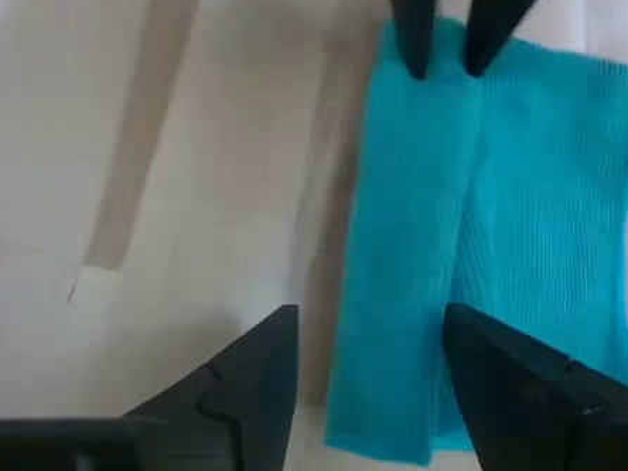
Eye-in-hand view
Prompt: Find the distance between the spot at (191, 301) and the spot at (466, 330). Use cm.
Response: 7.3cm

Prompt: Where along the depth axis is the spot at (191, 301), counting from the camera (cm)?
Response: 12.6cm

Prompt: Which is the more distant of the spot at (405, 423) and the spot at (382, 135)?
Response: the spot at (382, 135)

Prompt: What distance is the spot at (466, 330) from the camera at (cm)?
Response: 9.1cm

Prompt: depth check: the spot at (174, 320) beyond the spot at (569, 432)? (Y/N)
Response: Y

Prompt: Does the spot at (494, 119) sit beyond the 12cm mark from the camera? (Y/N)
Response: Y

